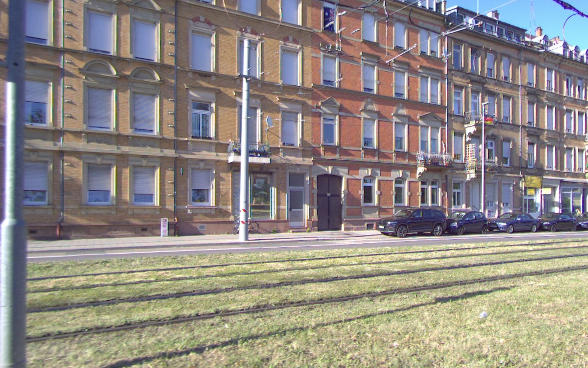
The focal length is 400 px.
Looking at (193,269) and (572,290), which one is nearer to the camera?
(572,290)

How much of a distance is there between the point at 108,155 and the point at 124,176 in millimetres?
1226

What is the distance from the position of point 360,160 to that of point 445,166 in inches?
294

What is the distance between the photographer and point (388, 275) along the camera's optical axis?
25.4 ft

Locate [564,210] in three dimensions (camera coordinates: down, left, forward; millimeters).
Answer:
(2450, -26661, 38236)

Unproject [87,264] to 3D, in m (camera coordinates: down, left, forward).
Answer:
(1.90, 5.06, 10.07)

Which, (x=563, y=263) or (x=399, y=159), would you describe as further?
(x=399, y=159)

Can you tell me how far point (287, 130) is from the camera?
25.5m

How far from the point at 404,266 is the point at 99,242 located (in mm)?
13039

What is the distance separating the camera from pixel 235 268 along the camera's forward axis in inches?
344

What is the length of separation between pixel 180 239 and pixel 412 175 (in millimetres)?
18211

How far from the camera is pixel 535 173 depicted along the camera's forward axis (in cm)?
3579

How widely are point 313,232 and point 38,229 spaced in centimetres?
1363

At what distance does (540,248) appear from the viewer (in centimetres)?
1212

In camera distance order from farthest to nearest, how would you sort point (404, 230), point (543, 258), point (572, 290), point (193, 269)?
point (404, 230) → point (543, 258) → point (193, 269) → point (572, 290)

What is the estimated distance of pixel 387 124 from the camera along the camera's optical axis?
28813 mm

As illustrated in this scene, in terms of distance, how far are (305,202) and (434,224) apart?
26.7 feet

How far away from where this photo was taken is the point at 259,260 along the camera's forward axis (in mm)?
9925

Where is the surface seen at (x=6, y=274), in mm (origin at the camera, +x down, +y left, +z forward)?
(1764, 5803, 8348)

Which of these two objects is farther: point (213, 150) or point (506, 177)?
point (506, 177)

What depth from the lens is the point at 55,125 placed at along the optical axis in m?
19.9

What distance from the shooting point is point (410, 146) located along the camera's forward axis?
29741mm

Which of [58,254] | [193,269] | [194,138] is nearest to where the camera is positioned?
[193,269]
